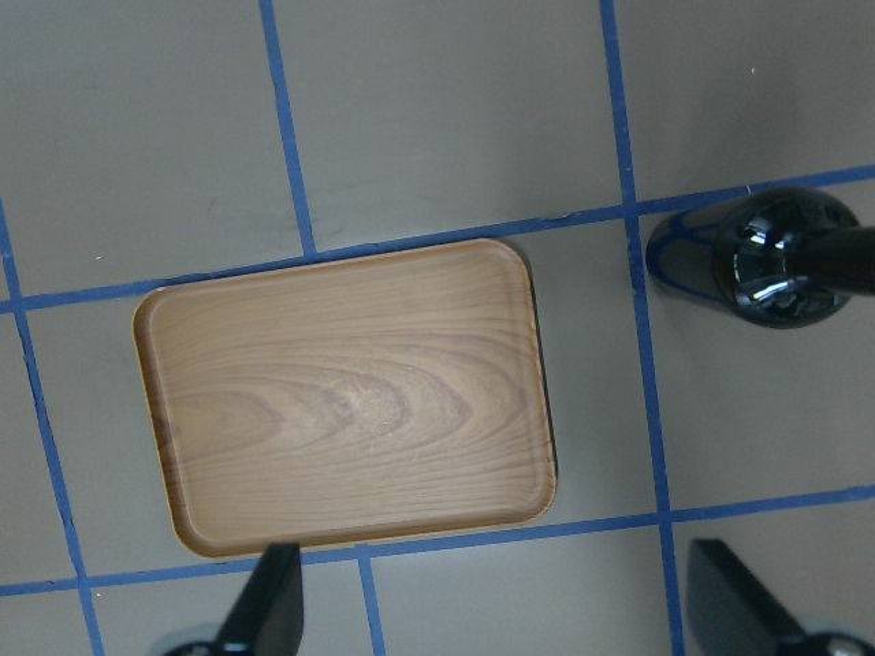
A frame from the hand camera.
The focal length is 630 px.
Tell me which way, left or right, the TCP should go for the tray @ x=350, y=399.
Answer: The answer is left.
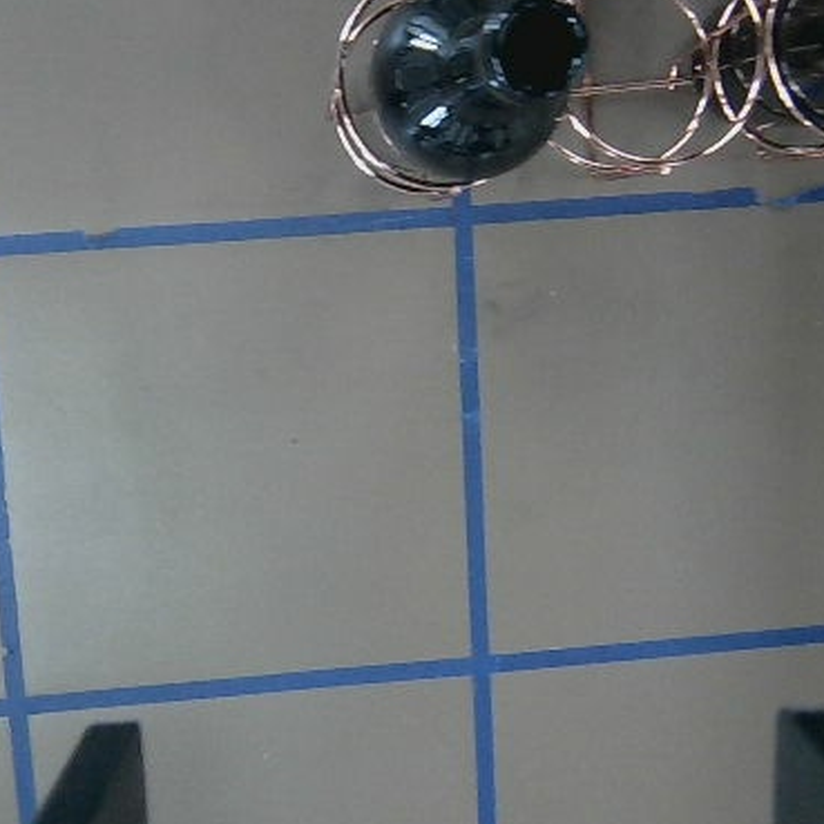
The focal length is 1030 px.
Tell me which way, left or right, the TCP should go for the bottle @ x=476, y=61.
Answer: The answer is right.
